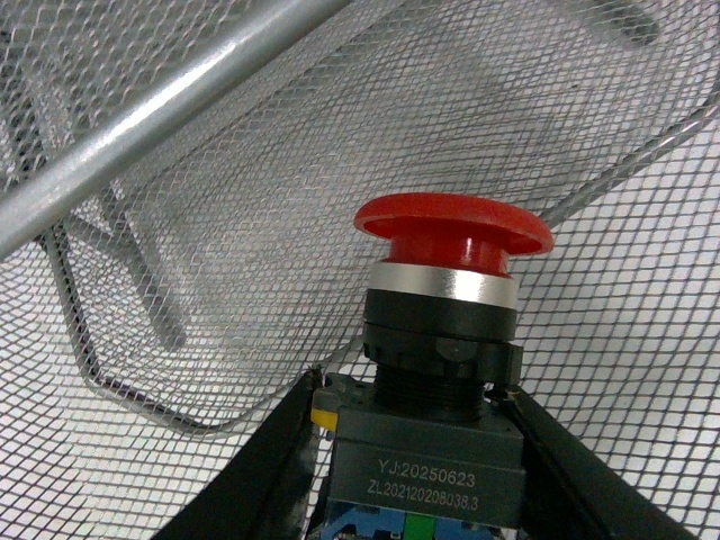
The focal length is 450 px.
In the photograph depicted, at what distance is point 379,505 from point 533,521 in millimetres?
28

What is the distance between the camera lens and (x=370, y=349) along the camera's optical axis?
0.083 metres

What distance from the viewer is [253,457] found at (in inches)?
2.78

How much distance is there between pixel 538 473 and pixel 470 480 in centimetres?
1.3

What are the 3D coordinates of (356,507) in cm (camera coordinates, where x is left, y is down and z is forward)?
(0.1, 3.9, 7.5)

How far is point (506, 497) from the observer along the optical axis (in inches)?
2.83

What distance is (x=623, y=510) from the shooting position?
0.063m

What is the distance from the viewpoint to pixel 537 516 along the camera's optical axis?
7.7cm

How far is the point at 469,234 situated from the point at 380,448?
0.039 m

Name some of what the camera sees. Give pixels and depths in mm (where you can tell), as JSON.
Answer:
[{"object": "red mushroom cap", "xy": [455, 228], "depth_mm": 78}, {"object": "button", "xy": [447, 338], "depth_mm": 76}, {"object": "silver ring", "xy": [444, 284]}]

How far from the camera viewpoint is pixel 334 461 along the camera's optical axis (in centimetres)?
7.5

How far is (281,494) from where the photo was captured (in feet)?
0.222

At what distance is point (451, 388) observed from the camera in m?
0.078

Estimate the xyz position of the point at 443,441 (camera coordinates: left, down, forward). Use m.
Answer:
(-0.014, 0.027, 0.074)
